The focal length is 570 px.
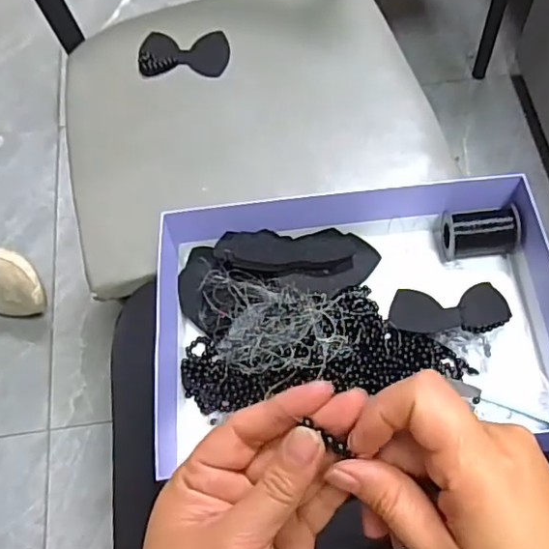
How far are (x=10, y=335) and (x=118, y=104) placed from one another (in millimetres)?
554

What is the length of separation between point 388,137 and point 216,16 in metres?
0.248

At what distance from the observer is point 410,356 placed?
43.2 centimetres

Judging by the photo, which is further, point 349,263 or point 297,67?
point 297,67

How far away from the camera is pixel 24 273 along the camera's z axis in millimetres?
959

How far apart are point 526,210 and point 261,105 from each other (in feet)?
1.023

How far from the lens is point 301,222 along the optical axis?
49.4 cm

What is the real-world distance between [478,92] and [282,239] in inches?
32.95

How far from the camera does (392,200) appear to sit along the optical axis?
48.8cm

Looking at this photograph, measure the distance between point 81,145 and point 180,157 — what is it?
109 mm

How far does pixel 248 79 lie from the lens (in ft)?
2.138

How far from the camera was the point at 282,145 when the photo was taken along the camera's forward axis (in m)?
0.615

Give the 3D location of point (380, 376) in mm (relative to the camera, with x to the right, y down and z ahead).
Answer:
(83, 79, 423)

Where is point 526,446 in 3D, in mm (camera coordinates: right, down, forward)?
(95, 65, 198)

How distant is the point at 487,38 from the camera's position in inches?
42.60

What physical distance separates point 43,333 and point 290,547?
87.5 centimetres

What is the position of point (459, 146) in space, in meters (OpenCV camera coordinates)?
(0.364, -0.241, 1.096)

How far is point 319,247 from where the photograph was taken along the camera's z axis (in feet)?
1.563

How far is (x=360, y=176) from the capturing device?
0.587 metres
